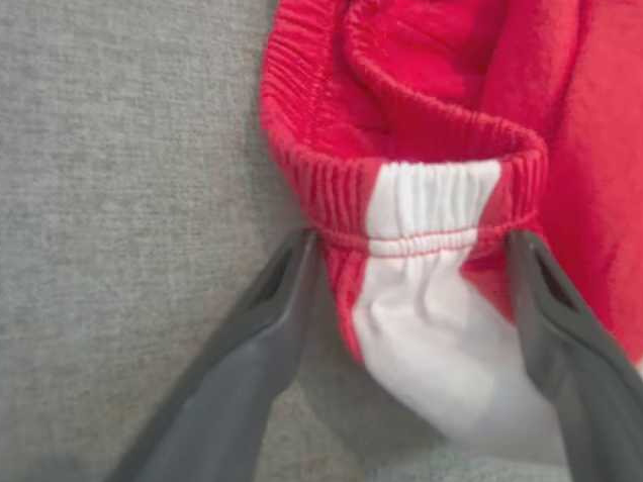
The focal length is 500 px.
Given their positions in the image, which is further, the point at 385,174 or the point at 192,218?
the point at 192,218

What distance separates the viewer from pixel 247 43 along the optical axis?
0.131m

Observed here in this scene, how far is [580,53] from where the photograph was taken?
0.114 meters

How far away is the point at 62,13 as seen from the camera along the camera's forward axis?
0.114 meters

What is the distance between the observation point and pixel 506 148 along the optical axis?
0.103 m

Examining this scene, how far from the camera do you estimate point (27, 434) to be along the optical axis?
94 mm

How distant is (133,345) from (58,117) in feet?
0.162

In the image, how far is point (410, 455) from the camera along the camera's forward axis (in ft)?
0.398

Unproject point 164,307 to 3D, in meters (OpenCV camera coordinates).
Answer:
(-0.031, 0.013, 0.107)

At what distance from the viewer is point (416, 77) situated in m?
0.137

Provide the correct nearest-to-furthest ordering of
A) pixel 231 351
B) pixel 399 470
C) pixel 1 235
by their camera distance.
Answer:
pixel 231 351
pixel 1 235
pixel 399 470

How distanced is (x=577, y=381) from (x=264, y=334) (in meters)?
0.048

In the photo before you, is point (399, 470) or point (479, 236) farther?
point (399, 470)

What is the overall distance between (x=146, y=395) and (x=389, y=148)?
0.079 meters

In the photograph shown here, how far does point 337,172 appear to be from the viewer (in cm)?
9.2

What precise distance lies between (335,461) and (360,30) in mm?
111

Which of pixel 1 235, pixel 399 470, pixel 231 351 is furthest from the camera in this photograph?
pixel 399 470

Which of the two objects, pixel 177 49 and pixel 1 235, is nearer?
pixel 1 235

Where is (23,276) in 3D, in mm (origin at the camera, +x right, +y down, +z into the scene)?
(-54, 6, 99)

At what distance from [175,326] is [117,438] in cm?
2.2

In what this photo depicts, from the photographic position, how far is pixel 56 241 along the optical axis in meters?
0.102

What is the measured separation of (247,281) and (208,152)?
0.103 ft

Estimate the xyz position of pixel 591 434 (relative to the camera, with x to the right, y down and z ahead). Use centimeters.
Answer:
(3.7, 2.7, 6.4)
